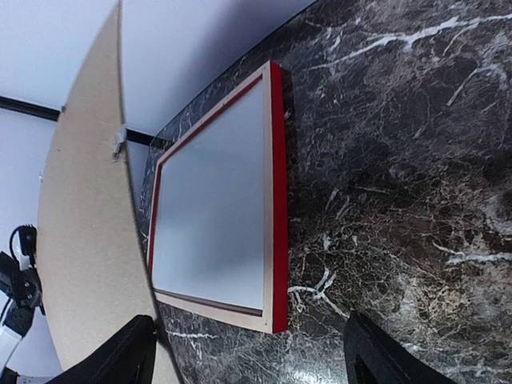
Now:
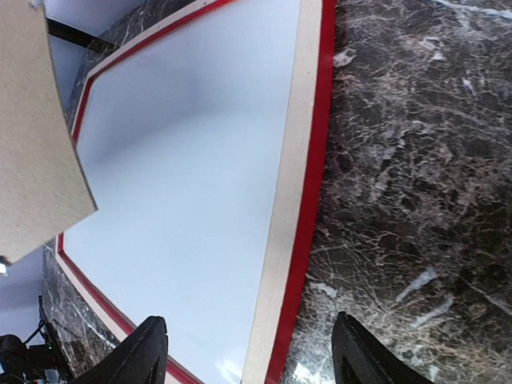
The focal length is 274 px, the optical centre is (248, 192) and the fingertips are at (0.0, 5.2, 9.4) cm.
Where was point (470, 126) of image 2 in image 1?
[338, 119]
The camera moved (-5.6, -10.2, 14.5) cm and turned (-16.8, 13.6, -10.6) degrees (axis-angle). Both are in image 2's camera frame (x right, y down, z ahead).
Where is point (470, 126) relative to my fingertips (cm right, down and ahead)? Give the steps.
Same point in image 1: (338, 119)
Lens distortion: too large to triangulate
Estimated depth ≈ 9.7 cm
Right of the camera ≈ 10.4 cm
Down from the camera ≈ -3.1 cm
Offset = (right, down, depth) − fingertips = (10.4, -3.1, 9.7) − (0.0, 5.2, 9.4) = (10.4, -8.3, 0.3) cm
Between the fingers? no
